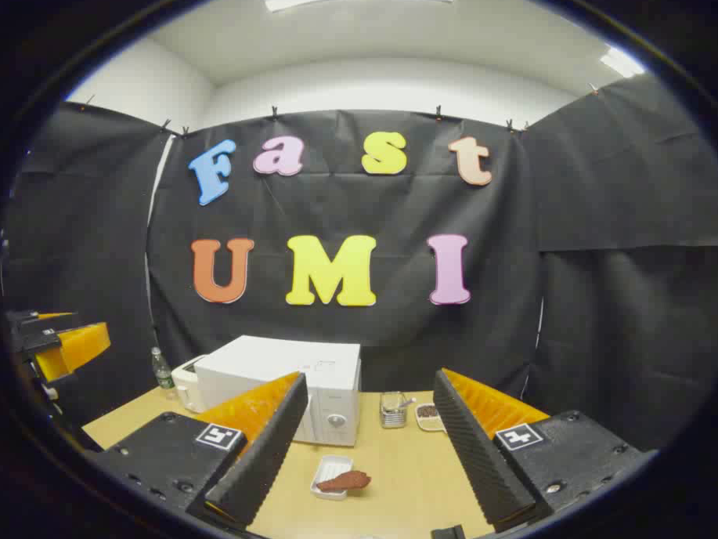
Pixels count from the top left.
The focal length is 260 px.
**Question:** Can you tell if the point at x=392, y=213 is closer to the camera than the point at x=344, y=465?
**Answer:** No.

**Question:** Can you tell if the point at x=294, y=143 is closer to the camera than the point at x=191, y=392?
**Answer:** No.

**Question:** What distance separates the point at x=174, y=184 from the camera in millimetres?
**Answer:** 939 millimeters.

